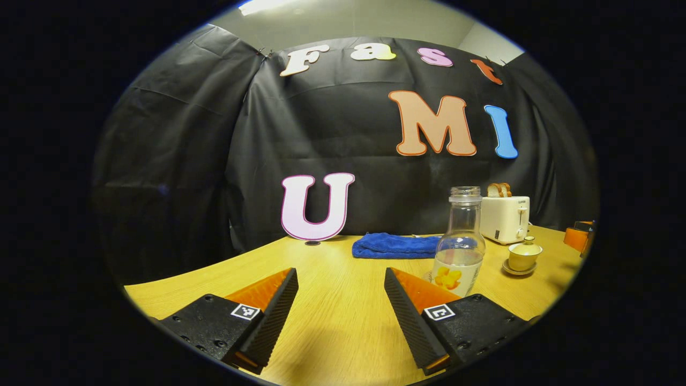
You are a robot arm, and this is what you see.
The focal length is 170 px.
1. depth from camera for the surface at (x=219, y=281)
~23.3 cm.
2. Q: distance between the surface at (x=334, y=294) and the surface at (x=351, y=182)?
~53.4 cm.
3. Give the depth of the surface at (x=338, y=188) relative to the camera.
~71.0 cm.
